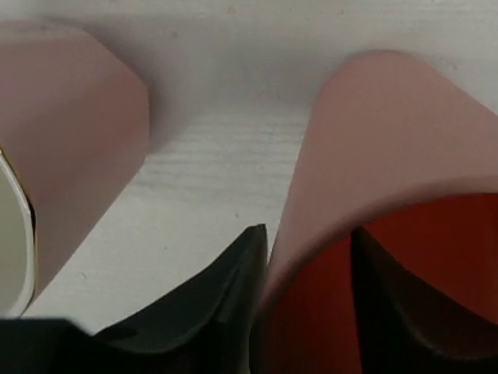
To line the gripper up with the beige cup at 19,122, it needs to move 7.0 cm to the left.
